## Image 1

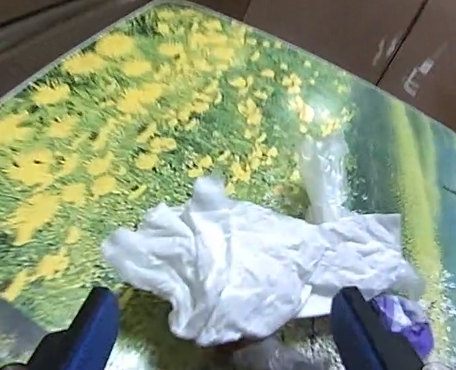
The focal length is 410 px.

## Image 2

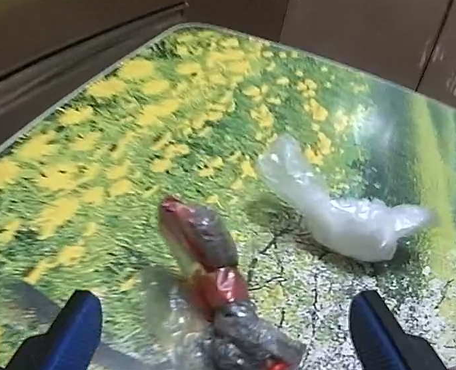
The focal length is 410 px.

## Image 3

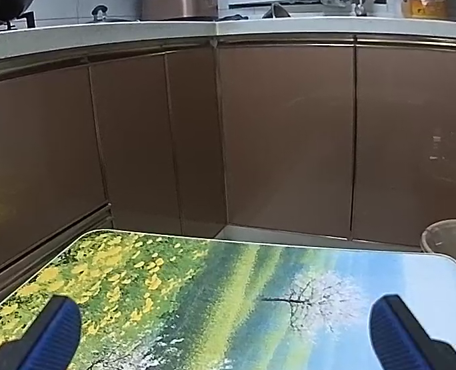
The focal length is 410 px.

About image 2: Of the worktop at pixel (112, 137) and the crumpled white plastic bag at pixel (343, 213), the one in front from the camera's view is the crumpled white plastic bag.
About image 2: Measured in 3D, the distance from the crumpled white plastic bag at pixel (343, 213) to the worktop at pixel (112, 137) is 16 cm.
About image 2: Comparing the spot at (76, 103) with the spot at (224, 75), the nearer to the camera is the spot at (76, 103).
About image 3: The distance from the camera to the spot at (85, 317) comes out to 45 cm.
